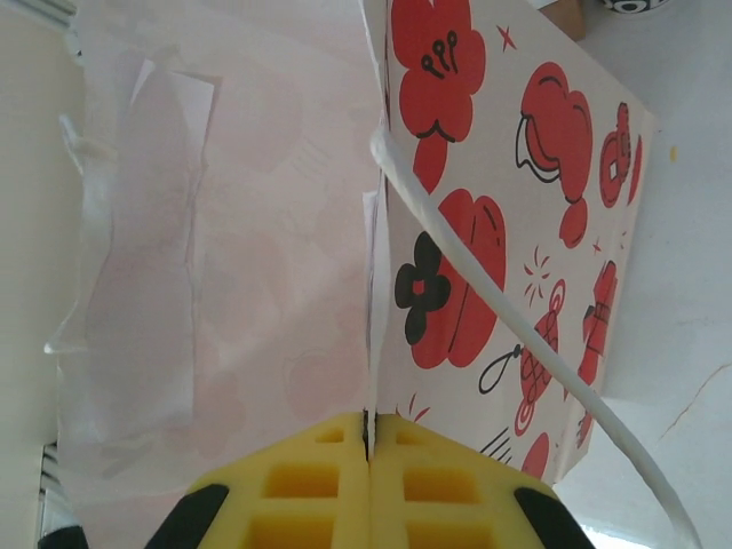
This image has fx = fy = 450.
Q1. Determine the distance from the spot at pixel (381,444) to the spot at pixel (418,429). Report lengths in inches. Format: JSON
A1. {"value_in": 0.4}

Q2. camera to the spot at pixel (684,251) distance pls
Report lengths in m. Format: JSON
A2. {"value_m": 0.303}

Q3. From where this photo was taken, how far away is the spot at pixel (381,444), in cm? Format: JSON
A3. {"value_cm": 7.5}

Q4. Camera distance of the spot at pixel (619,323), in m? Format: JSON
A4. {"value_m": 0.321}

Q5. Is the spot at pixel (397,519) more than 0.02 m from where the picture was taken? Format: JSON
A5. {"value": true}

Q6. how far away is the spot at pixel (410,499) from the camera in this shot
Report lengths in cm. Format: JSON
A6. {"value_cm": 6.9}

